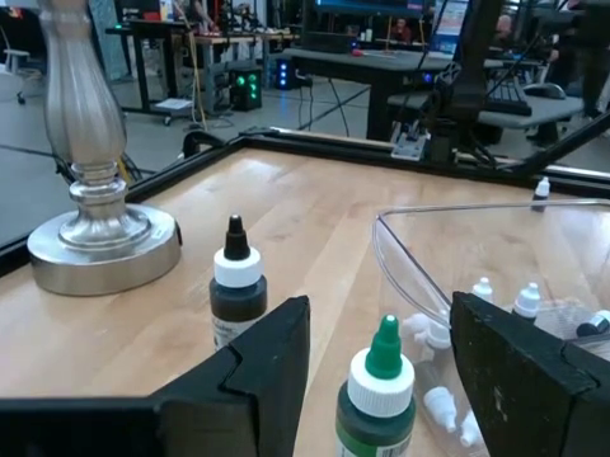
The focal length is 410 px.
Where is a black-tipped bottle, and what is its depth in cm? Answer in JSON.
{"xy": [238, 287], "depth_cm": 23.8}
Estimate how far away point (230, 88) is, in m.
3.67
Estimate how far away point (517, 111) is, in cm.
90.8
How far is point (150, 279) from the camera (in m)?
0.36
